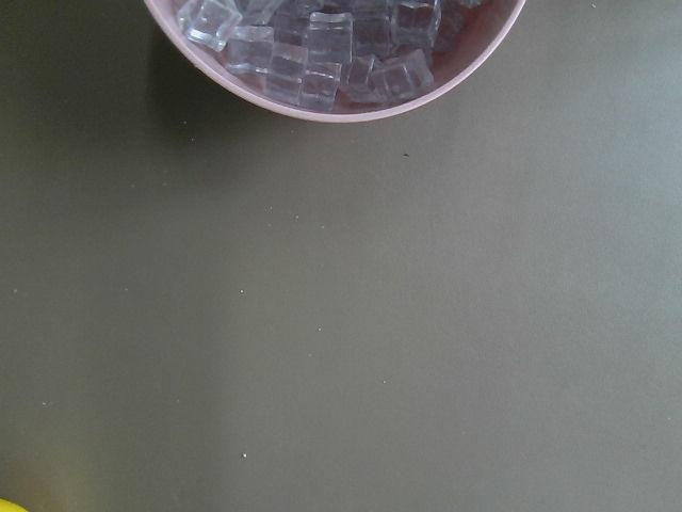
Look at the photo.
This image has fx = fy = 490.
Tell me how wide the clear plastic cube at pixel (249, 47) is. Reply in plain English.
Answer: The clear plastic cube at pixel (249, 47): about 2.4 cm.
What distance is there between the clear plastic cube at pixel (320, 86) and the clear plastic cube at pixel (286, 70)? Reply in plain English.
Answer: 2.1 cm or so.
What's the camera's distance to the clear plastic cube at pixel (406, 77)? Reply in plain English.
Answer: It's about 27.0 cm away.
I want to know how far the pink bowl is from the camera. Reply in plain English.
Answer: Depth: 25.7 cm.
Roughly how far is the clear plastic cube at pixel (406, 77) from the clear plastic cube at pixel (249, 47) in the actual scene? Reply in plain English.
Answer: Estimated: 8.7 cm.
